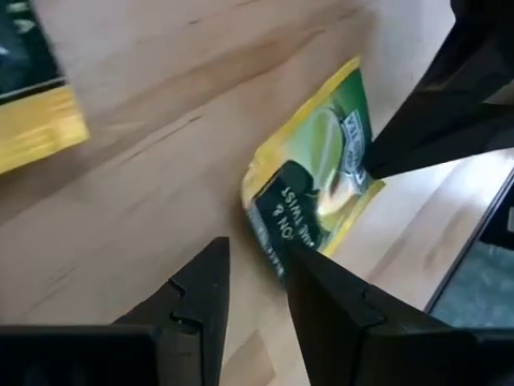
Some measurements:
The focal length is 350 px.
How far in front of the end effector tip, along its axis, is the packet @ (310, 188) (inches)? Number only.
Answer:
1
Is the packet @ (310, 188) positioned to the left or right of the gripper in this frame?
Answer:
right
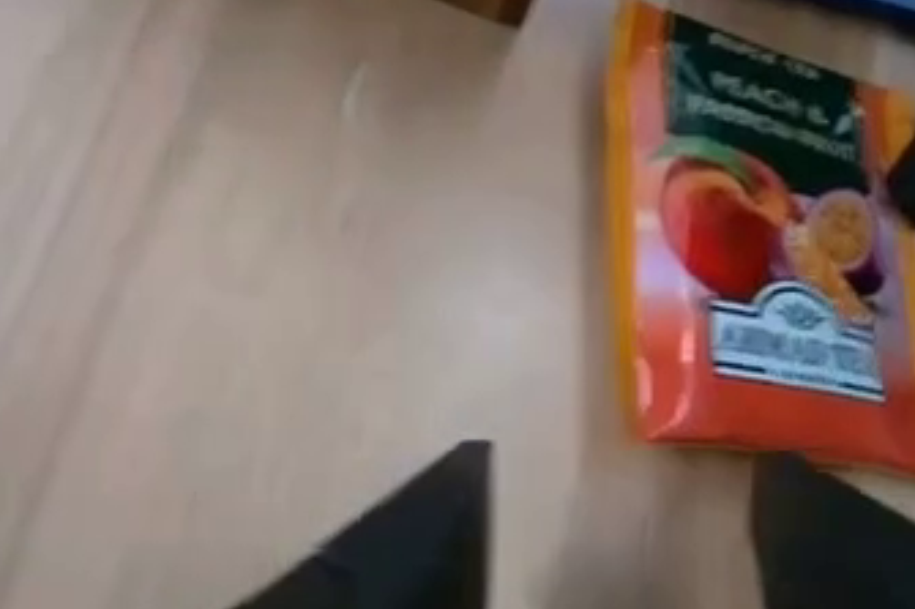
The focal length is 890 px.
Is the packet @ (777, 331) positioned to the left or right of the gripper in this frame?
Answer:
right
